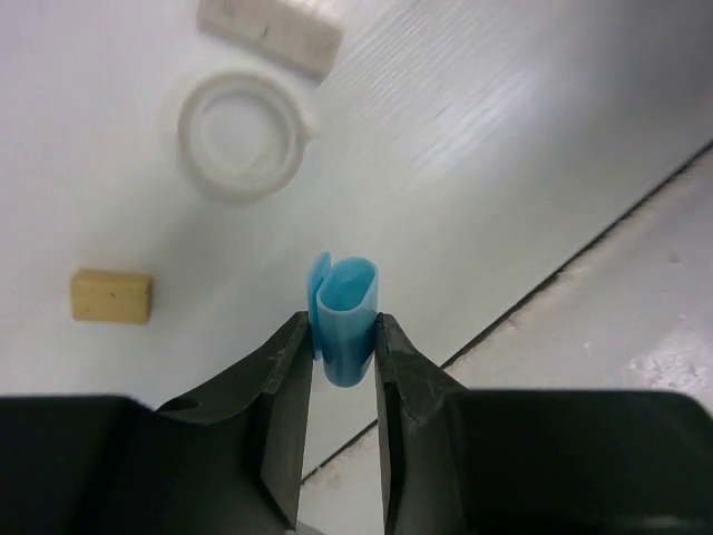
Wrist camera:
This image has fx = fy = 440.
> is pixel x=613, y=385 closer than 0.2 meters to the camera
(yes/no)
No
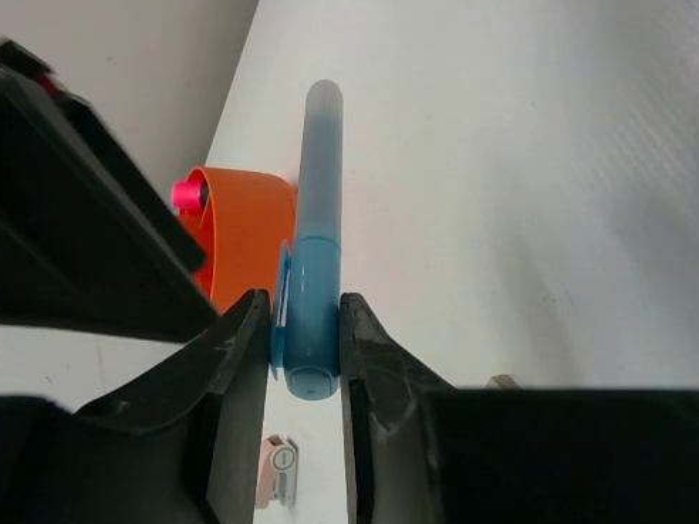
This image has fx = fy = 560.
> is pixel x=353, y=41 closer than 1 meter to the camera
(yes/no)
Yes
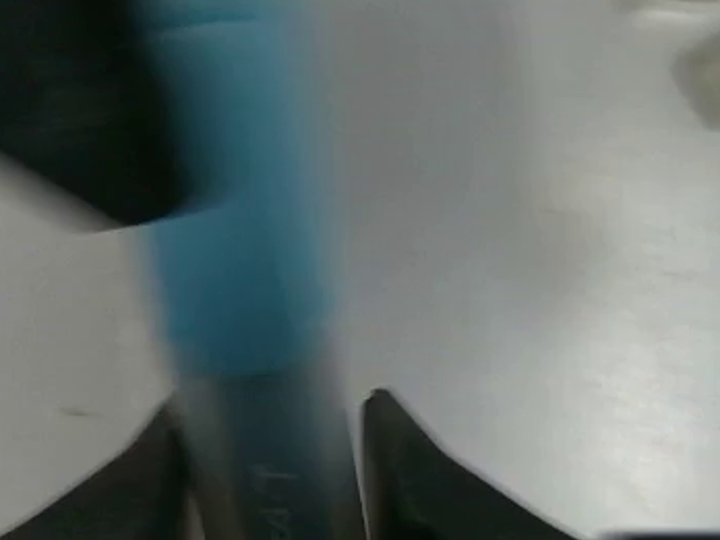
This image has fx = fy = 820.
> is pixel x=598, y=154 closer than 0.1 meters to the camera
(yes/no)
No
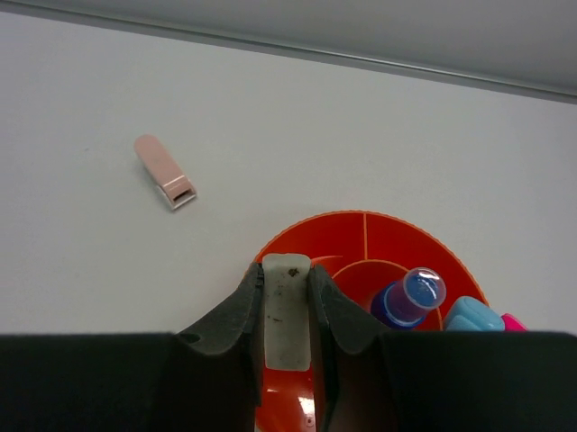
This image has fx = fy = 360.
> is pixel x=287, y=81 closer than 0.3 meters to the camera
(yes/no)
No
